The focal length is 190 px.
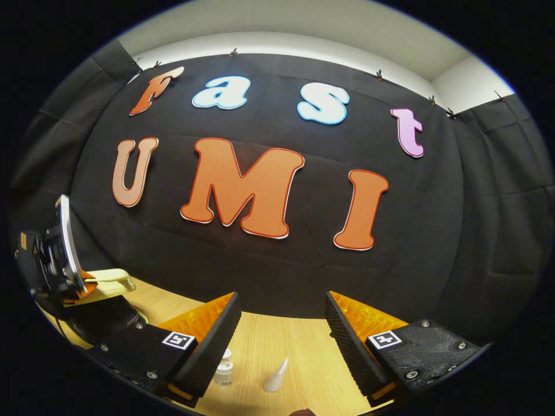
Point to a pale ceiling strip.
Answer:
(302, 34)

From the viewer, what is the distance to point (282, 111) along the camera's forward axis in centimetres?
55.5

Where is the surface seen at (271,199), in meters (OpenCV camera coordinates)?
(-0.018, -0.029, 0.560)

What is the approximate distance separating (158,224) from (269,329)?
58.7cm

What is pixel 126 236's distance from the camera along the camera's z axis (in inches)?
21.84

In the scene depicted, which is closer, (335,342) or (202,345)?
(202,345)

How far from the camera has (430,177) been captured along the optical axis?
1.884 feet

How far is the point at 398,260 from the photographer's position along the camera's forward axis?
0.590 m

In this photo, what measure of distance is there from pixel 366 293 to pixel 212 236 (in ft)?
2.090

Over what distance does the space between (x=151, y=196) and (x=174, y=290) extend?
434 millimetres

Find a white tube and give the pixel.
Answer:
(276,378)

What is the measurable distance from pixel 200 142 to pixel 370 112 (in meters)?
0.643

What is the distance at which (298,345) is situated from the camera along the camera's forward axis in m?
0.441

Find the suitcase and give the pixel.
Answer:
(107, 280)

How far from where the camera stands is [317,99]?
55.4 centimetres

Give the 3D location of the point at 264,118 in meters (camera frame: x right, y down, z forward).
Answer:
(-0.044, -0.345, 0.554)

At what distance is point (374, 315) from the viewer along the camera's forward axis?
0.285 feet

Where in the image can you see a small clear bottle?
(223, 370)

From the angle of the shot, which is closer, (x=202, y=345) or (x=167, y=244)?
(x=202, y=345)

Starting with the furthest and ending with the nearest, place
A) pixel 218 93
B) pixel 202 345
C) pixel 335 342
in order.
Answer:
pixel 218 93 > pixel 335 342 > pixel 202 345

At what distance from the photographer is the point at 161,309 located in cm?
46.6
